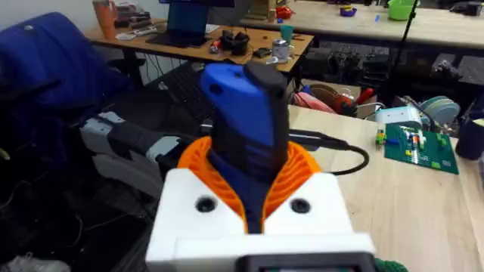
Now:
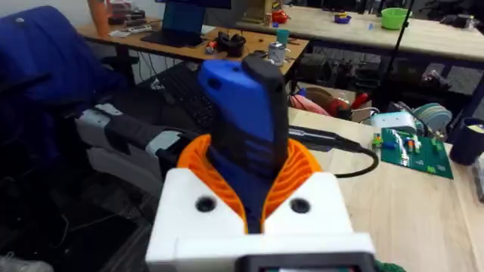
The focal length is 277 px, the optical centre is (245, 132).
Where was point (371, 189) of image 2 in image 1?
[374, 186]
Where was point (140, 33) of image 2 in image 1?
[145, 35]
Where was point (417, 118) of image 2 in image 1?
[424, 112]
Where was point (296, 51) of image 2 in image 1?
[300, 47]
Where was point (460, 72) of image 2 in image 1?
[473, 61]
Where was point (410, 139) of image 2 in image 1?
[414, 134]
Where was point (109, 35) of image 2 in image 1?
[115, 38]
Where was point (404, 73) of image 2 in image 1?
[414, 65]
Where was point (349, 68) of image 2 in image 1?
[356, 61]
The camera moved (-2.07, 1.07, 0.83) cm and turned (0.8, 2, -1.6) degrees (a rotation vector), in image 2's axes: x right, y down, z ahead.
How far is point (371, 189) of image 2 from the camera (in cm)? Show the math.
Match in image 1: (374, 186)
Lens distortion: small
Without the rotation = (374, 186) rotated by (-0.8, -2, 1.6) degrees = (361, 193)
Parallax in x = 361 - 371 = -10 px
Pixels from centre = 361 - 245 = 116 px
Depth = (focal length * move right - pixels from centre * move ahead) / parallax = (277 * (-2.07) - 116 * 0.83) / (-10) = (-573.39 - 96.28) / (-10) = -669.67 / (-10) = 67.0 cm
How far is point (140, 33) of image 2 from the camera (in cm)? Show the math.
Match in image 1: (145, 35)
Lens distortion: small
Without the rotation = (145, 35) rotated by (-0.8, -2, 1.6) degrees = (137, 35)
Parallax in x = 137 - 140 = -3 px, too small to triangulate
Depth by eye: about 194.1 cm
